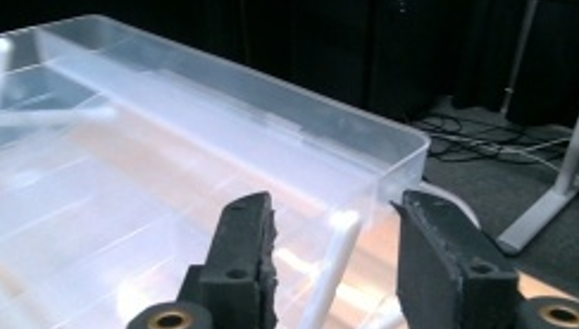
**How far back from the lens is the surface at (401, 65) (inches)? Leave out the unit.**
70.0

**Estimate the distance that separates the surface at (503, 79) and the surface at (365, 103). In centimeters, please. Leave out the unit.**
66.4

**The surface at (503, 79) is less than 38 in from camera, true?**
no

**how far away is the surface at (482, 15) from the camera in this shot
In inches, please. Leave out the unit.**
75.9

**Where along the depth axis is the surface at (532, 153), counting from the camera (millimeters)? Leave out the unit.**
1824

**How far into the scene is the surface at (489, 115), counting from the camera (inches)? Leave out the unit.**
81.7

